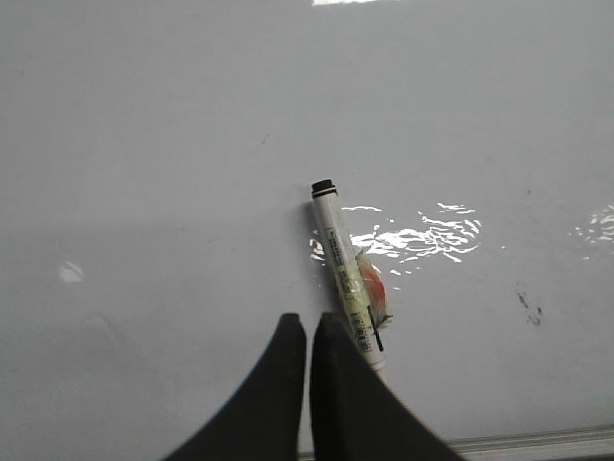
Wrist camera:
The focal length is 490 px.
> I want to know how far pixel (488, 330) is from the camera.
Around 32.5 cm
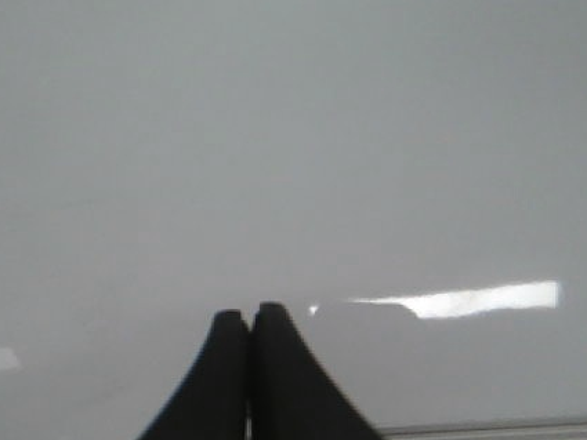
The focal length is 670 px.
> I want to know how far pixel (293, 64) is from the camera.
Around 25.2 cm
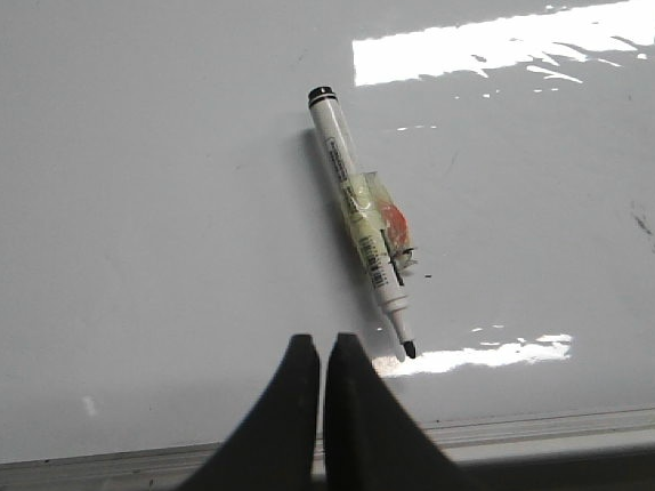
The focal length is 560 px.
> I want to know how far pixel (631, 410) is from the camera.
Around 26.3 cm
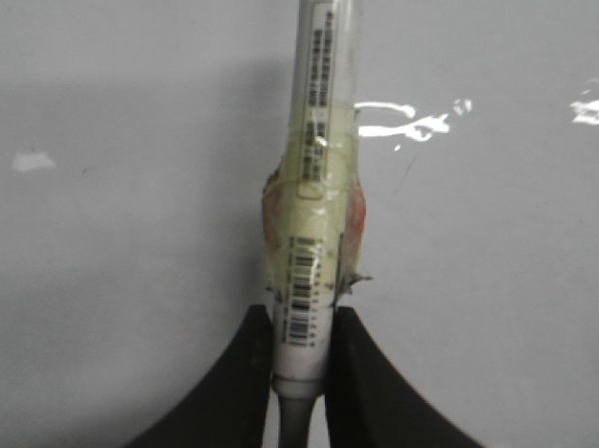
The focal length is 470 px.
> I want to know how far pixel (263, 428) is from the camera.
Around 8.5 cm
